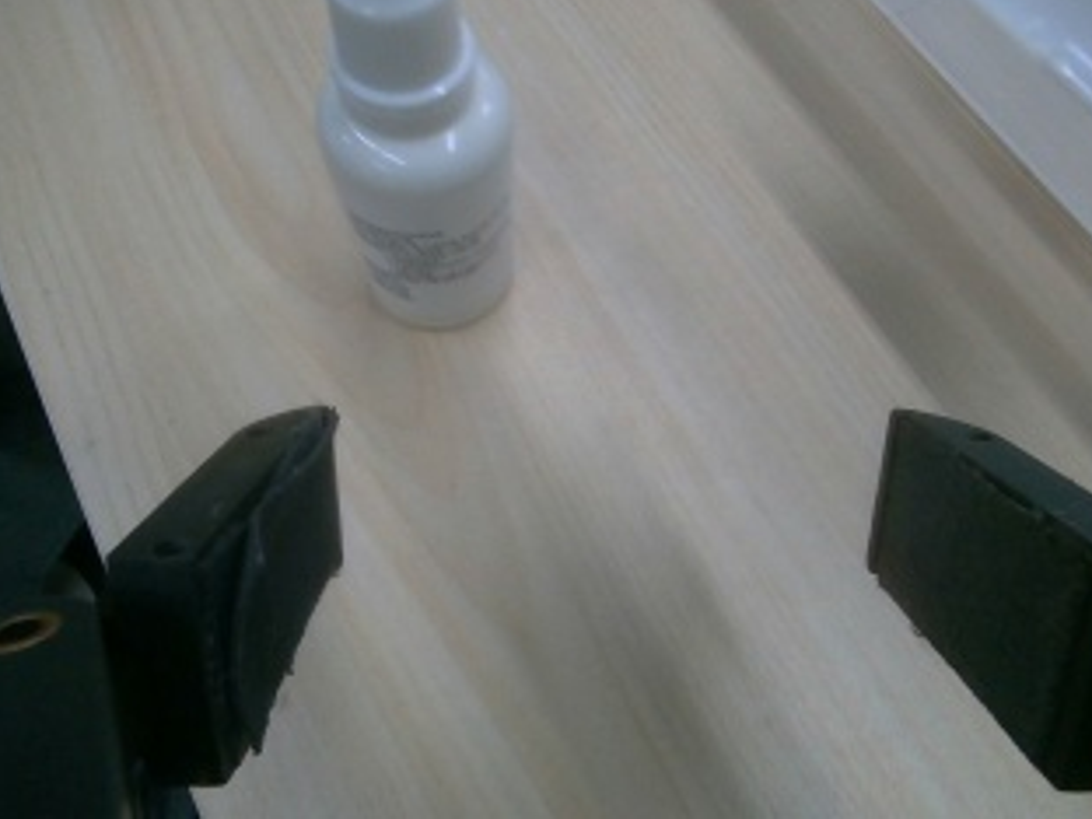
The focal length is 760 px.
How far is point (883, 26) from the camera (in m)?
0.19
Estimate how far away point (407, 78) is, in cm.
10.1
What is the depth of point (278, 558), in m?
0.08
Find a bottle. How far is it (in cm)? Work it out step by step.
Position in the image: (418, 166)
Endpoints: (323, 154), (509, 154)
Size in the image = 509 - 323 = 186 px
Real size ≈ 2.8 cm
Distance = focal length * real size / size in the image = 760 * 2.8 / 186 = 11.4 cm
